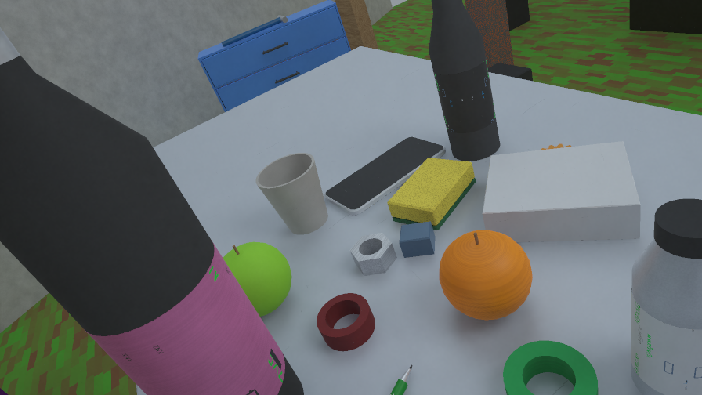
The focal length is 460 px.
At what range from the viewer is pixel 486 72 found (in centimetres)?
51.8

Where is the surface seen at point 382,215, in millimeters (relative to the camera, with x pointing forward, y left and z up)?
(533, -37, -21)

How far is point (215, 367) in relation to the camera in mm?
283

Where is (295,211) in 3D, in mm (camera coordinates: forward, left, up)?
(527, 63, -16)

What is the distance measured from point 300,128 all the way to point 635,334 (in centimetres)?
65.3

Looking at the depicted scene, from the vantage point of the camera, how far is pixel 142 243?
23.7 cm

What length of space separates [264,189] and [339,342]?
0.203 m

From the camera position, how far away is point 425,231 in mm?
449

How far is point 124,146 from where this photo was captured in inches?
9.24

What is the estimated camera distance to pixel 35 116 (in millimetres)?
212

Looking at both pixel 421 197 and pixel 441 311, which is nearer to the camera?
pixel 441 311

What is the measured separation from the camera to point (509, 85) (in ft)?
2.301

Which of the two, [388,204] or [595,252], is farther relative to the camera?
[388,204]

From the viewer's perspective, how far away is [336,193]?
0.589m

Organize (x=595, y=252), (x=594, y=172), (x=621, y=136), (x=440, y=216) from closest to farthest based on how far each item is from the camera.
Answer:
1. (x=595, y=252)
2. (x=594, y=172)
3. (x=440, y=216)
4. (x=621, y=136)

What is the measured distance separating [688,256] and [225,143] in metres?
0.798

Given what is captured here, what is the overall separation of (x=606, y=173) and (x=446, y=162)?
16.8 cm
